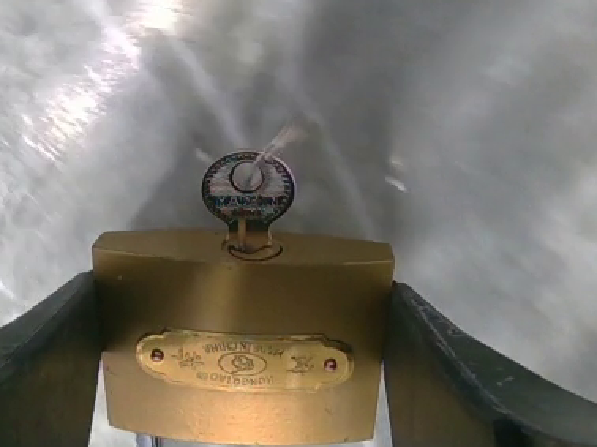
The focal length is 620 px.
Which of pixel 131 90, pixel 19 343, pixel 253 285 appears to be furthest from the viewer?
pixel 131 90

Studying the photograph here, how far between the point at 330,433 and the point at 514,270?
6.9 centimetres

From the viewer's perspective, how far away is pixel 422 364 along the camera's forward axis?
107 millimetres

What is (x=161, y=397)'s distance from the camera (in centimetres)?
14.5

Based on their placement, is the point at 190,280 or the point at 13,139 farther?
the point at 13,139

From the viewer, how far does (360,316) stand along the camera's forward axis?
138 millimetres

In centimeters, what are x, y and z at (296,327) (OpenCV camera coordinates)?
(-0.1, 2.3, 13.7)

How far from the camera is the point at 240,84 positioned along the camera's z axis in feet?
0.503

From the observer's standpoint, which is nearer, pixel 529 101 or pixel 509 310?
pixel 529 101

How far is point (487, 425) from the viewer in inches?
2.98

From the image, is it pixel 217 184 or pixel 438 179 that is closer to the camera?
pixel 217 184

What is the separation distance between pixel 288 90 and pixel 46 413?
0.093 meters

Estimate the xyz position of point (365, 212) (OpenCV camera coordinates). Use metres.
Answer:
(0.018, -0.003, 0.167)

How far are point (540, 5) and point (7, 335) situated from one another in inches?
5.39

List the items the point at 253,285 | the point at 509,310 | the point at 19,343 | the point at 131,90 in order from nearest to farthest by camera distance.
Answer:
1. the point at 19,343
2. the point at 253,285
3. the point at 131,90
4. the point at 509,310

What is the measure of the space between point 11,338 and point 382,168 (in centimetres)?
9.9

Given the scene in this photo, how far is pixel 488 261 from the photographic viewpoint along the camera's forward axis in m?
0.174

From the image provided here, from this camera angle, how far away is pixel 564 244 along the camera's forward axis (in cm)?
17.2

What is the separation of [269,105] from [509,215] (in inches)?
2.80

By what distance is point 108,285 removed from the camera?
0.137 metres

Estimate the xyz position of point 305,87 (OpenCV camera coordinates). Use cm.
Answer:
(0.2, -3.4, 15.4)

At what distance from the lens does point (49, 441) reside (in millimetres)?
100

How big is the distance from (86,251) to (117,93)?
1.78 inches
